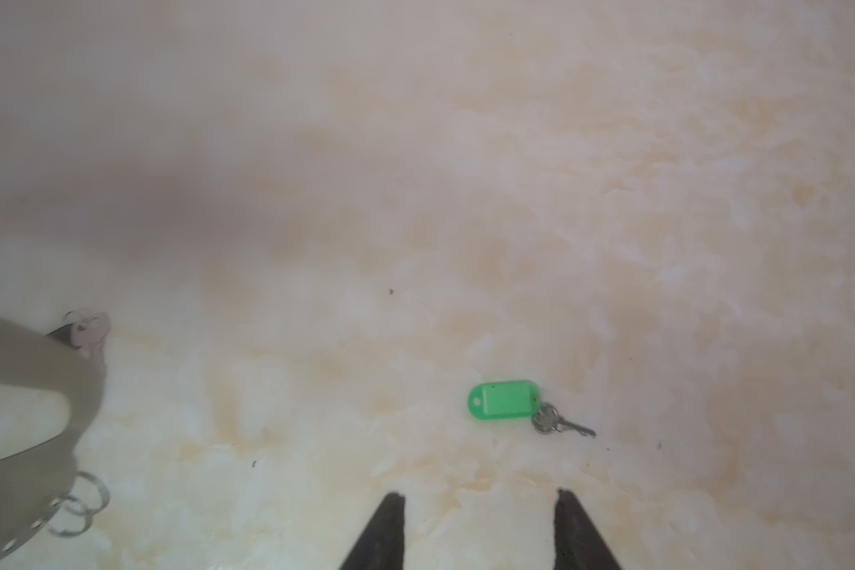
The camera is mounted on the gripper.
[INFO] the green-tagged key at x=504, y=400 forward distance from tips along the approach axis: 5.6 in.
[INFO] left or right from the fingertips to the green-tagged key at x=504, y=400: Right.
